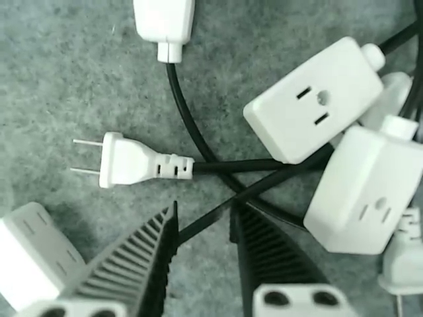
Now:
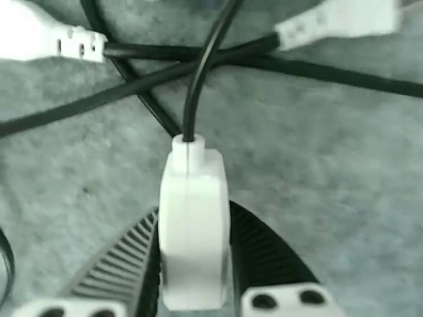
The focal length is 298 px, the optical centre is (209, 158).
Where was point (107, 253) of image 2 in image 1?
on the gripper
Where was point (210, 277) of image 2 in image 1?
out of view
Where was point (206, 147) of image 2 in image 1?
hidden
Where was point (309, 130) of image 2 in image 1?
hidden
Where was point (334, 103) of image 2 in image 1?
hidden
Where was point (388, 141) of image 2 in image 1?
out of view
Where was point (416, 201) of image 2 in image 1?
out of view
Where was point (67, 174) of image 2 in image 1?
hidden
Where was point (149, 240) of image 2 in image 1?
on the gripper
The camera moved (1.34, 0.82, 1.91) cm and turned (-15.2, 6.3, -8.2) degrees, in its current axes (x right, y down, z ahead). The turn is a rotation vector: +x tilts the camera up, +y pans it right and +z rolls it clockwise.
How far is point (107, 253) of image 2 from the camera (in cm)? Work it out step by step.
Match in image 1: it moves with the camera, so can't triangulate
Estimated depth ≈ 9.2 cm
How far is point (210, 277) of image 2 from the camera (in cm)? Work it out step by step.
Match in image 1: out of view, so can't triangulate
Estimated depth ≈ 10.4 cm
